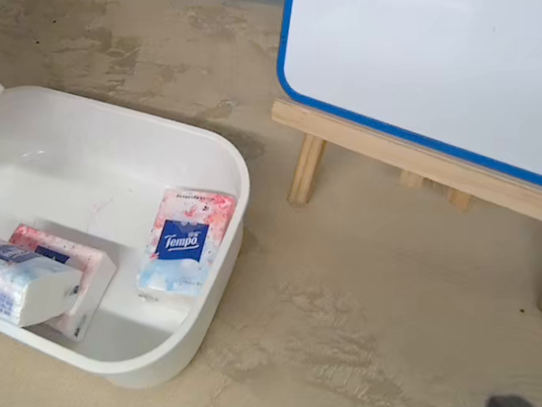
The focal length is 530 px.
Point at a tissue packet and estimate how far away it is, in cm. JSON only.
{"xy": [196, 212], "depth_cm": 38.0}
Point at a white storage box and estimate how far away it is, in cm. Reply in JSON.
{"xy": [69, 166], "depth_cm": 45.8}
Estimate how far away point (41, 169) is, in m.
0.46
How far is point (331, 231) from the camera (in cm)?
39.5
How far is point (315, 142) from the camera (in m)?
0.38
